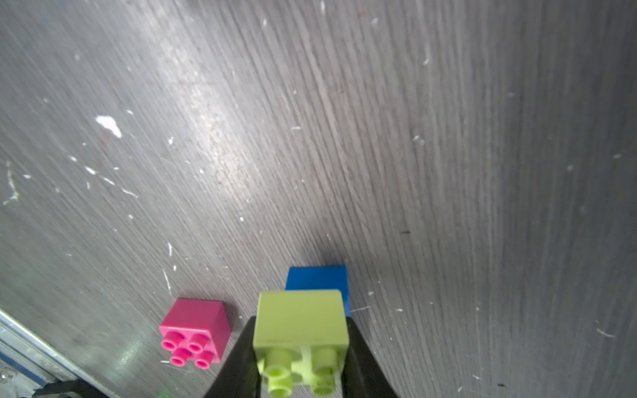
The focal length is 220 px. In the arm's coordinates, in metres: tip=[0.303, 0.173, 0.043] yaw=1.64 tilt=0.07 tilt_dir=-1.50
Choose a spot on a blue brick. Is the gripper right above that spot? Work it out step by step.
Blue brick: at (316, 277)
Going straight down, the gripper lands at: (308, 328)
Offset right in the image ≈ 0.002 m
Offset up in the image ≈ 0.002 m
Image right, in the arm's axes = (cos(yaw), sin(yaw)) = (cos(1.64), sin(1.64)) = (-0.069, 0.998)
Image up, in the arm's axes = (-sin(yaw), cos(yaw)) = (-0.998, -0.069)
Move = offset right × image right + offset up × image up = 0.002 × (-0.069, 0.998) + 0.002 × (-0.998, -0.069) = (-0.002, 0.002) m
New position = tip + move = (0.303, 0.173) + (-0.002, 0.002) = (0.301, 0.175) m
Length of the move = √((-0.002)² + 0.002²) = 0.003 m
Lined up (within 0.02 m)? 0.003 < 0.02, so yes
